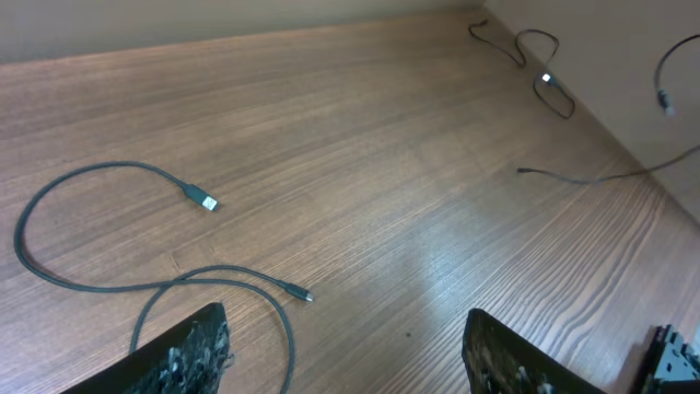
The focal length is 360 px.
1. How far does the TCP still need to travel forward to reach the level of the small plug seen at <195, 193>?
Close to 27.6 centimeters.
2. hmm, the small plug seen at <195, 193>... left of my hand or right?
left
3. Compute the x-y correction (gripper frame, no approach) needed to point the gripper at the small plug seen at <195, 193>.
It's 16.9 centimeters left and 9.2 centimeters down in the gripper's frame.
